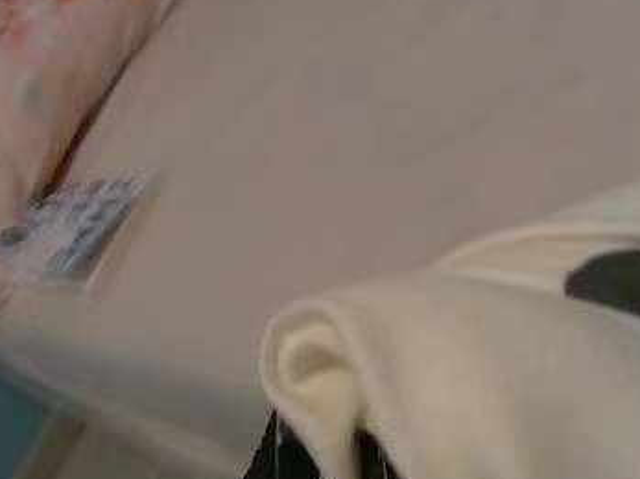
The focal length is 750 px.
[request] How far off is pixel 423,420 from whoever took this picture?
[reply] 7.1 centimetres
[request] Where along the depth axis is pixel 192,28, counting from the camera?
[reply] 86.6 centimetres
[request] I need to know: is pixel 452,391 nearer the camera than pixel 157,6 is?
[reply] yes
[request] the depth at pixel 408,339?
[reply] 7.6 centimetres
[request] Determine the distance from pixel 157,6 to pixel 452,391.
[reply] 91.5 centimetres
[request] If I'm looking through this camera, how far away is pixel 425,334?
[reply] 7.7 centimetres
[request] For this image, determine the depth of pixel 301,393.
[reply] 7.7 centimetres
